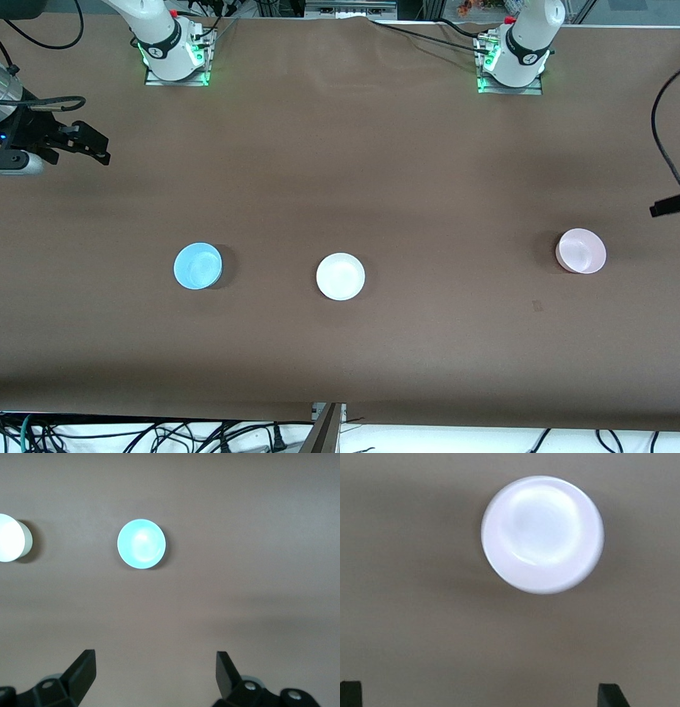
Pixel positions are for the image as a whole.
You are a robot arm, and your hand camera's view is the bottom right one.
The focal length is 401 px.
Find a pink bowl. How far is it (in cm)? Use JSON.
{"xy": [541, 536], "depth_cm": 44.1}
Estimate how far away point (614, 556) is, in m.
0.448
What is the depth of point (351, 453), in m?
0.428
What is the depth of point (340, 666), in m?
0.498
